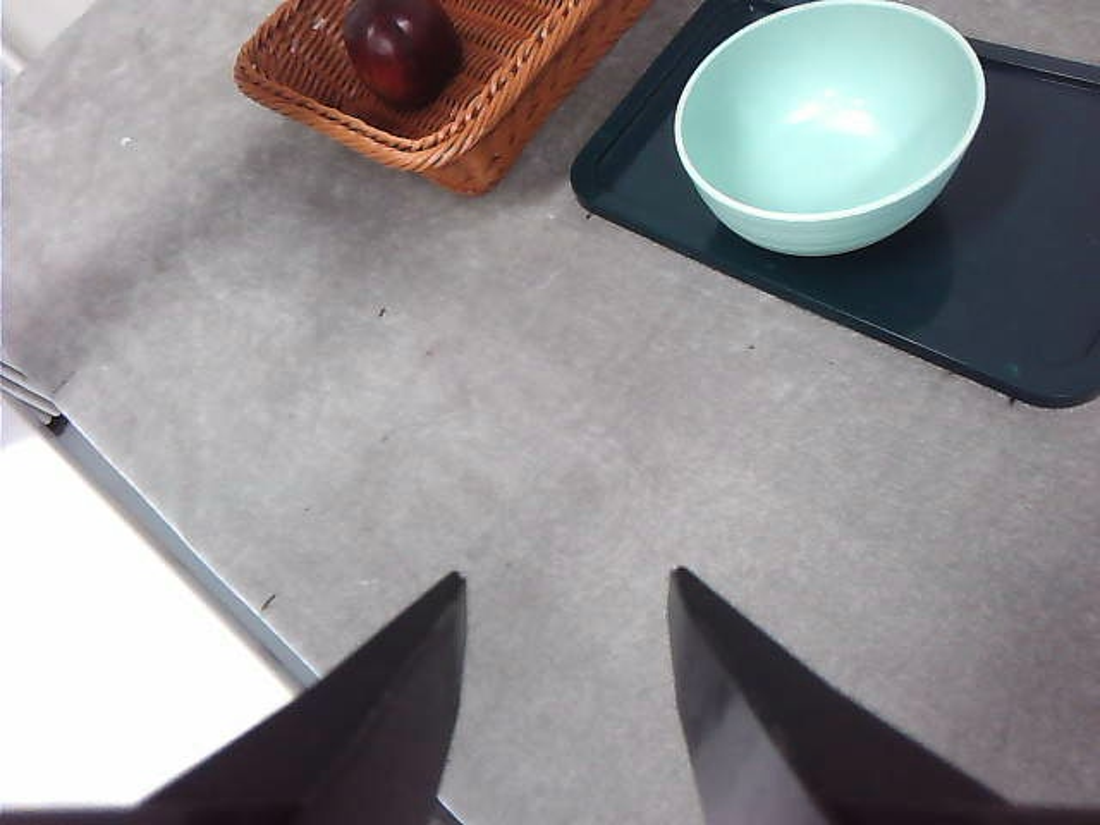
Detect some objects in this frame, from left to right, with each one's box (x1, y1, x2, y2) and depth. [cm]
- brown wicker basket: [235, 0, 651, 194]; 38.1 cm
- dark red apple: [344, 0, 462, 108]; 44.3 cm
- black tray: [572, 0, 1100, 407]; 32.3 cm
- mint green bowl: [675, 0, 985, 256]; 37.9 cm

